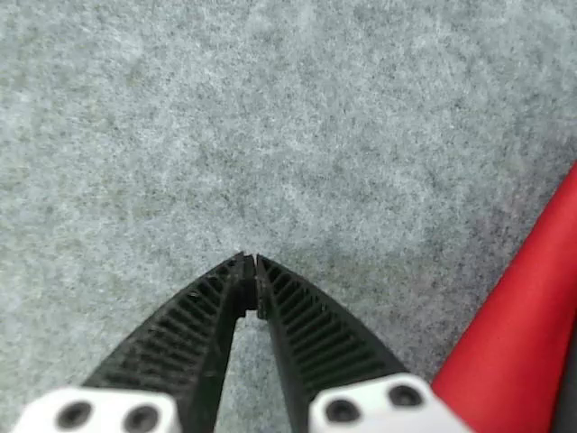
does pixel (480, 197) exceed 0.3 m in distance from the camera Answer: no
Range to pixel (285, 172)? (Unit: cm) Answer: 14.0
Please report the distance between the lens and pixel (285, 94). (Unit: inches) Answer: 5.6
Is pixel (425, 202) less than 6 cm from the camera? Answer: no
